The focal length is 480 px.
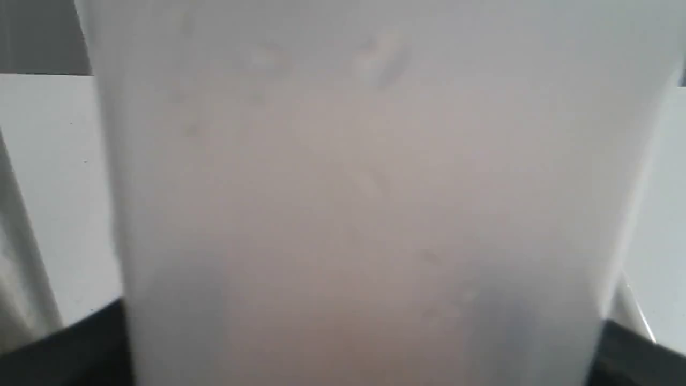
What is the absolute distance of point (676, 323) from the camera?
20.6 cm

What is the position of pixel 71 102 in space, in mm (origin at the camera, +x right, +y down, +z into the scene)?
(-202, -59, 358)

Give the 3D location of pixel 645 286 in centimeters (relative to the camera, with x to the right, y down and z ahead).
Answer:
(14.0, 4.9, 22.4)

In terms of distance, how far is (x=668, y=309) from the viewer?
21.2 centimetres

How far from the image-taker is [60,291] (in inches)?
8.16

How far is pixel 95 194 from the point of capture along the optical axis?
0.884 feet

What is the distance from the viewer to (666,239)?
0.25m

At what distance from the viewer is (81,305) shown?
7.93 inches

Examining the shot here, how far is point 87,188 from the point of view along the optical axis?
274 millimetres

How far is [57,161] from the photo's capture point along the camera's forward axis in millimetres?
293

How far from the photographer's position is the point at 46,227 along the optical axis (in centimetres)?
24.4
